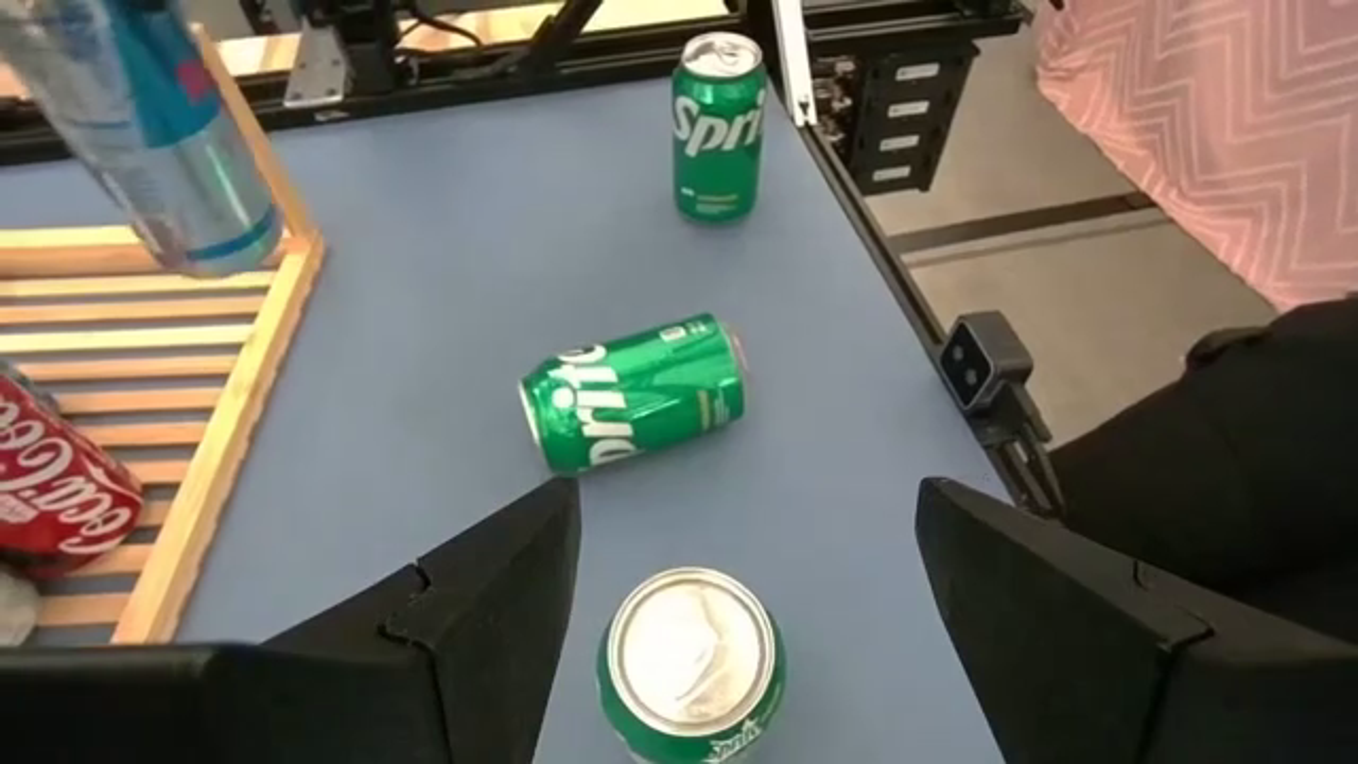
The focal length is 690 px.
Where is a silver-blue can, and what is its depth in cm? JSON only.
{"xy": [100, 54], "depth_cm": 22.6}
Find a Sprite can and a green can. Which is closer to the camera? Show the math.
Sprite can: at (690, 669), depth: about 22.2 cm
Green can: at (718, 75), depth: about 44.0 cm
Depths: 22.2 < 44.0
Closer to the camera: Sprite can
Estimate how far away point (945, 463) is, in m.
0.416
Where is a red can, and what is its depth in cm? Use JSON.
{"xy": [68, 489], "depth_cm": 33.6}
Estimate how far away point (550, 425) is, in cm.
36.2
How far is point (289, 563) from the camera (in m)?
0.373
